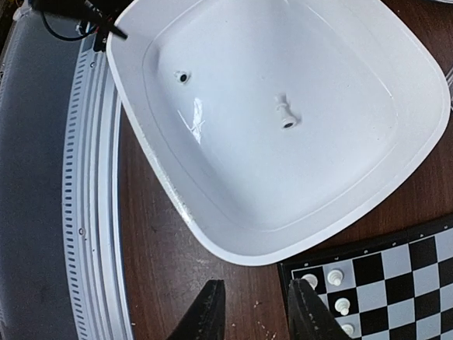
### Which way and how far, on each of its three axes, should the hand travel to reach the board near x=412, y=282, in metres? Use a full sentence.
Move the gripper 0.168 m to the right, 0.129 m down and 0.085 m forward.

